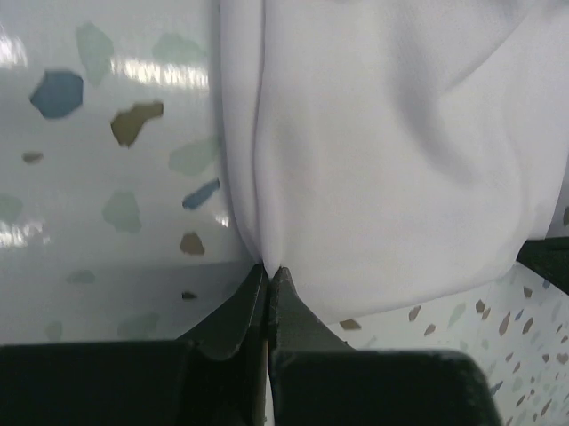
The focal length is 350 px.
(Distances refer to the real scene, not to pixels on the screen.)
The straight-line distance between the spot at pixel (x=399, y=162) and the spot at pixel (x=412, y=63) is 44 mm.
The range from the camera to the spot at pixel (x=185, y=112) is 120 mm.
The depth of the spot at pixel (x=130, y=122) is 113 mm.
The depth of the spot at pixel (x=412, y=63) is 152 mm.
